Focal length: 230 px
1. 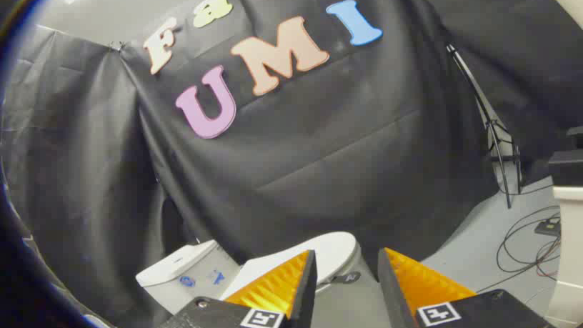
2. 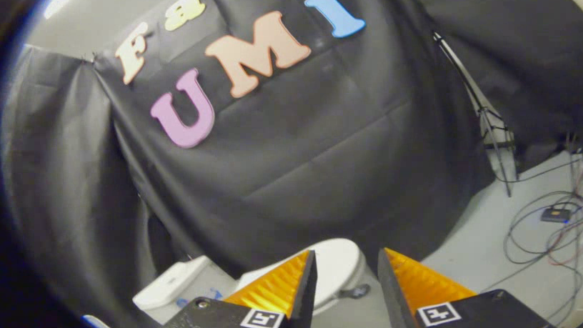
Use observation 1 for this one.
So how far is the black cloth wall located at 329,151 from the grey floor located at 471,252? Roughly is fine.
687 mm
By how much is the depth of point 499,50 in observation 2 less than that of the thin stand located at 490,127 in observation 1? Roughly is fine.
243 mm
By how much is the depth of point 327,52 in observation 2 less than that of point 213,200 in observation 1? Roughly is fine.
123 mm
